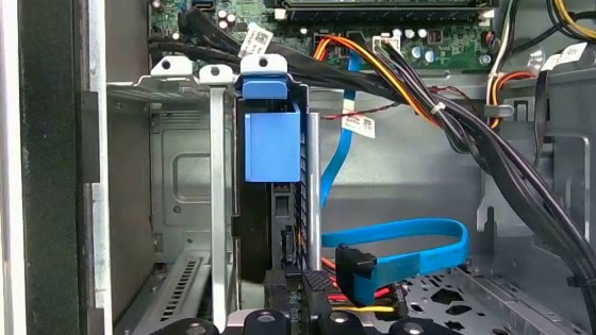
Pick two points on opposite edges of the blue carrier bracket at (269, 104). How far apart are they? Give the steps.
Physical size ≈ 4.7 cm
Edges: (266, 55), (275, 180)
Size in pixels = √((275 − 266)² + (180 − 55)²) = 125 px
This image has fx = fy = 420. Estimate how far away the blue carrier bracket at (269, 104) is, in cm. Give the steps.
Depth = focal length × physical size ÷ size in pixels = 420 × 4.7 ÷ 125 = 15.8 cm
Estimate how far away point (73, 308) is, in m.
0.143
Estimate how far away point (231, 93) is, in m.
0.167
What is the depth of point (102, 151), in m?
0.149
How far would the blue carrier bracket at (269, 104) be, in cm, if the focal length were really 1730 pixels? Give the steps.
Depth = focal length × physical size ÷ size in pixels = 1730 × 4.7 ÷ 125 = 65.0 cm
